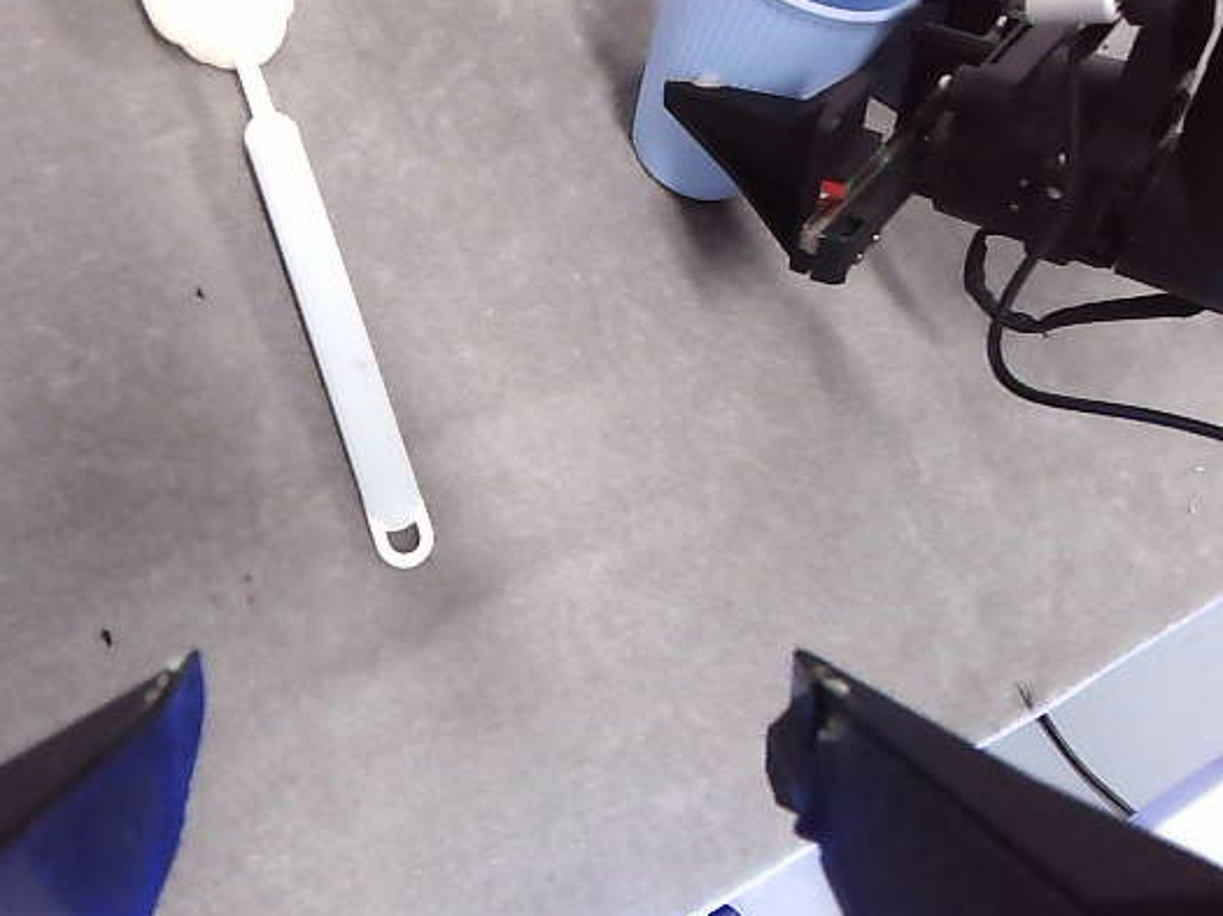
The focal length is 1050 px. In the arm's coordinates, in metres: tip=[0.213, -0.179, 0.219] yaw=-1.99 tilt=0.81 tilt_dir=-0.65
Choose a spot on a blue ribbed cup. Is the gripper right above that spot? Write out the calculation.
Blue ribbed cup: at (781, 3)
Where the gripper would land: (329, 871)
Error right in the picture ≈ 0.111 m
Error up in the picture ≈ 0.244 m
Picture right, in the arm's axes = (cos(yaw), sin(yaw)) = (cos(-1.99), sin(-1.99)) = (-0.407, -0.913)
Picture up, in the arm's axes = (-sin(yaw), cos(yaw)) = (0.913, -0.407)
Move = error right * picture right + error up * picture up = 0.111 * (-0.407, -0.913) + 0.244 * (0.913, -0.407) = (0.178, -0.201) m
Goal = tip + move = (0.213, -0.179) + (0.178, -0.201) = (0.391, -0.380) m
Distance to move = sqrt(0.178^2 + (-0.201)^2) = 0.268 m
Lined up (within 0.02 m)? 0.268 >= 0.02, so no
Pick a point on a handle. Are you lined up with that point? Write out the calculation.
Handle: at (397, 516)
Where the gripper would land: (329, 871)
Error right in the picture ≈ 0.014 m
Error up in the picture ≈ 0.110 m
Picture right, in the arm's axes = (cos(yaw), sin(yaw)) = (cos(-1.99), sin(-1.99)) = (-0.407, -0.913)
Picture up, in the arm's axes = (-sin(yaw), cos(yaw)) = (0.913, -0.407)
Move = error right * picture right + error up * picture up = 0.014 * (-0.407, -0.913) + 0.110 * (0.913, -0.407) = (0.095, -0.058) m
Goal = tip + move = (0.213, -0.179) + (0.095, -0.058) = (0.308, -0.237) m
Distance to move = sqrt(0.095^2 + (-0.058)^2) = 0.111 m
Lined up (within 0.02 m)? 0.111 >= 0.02, so no
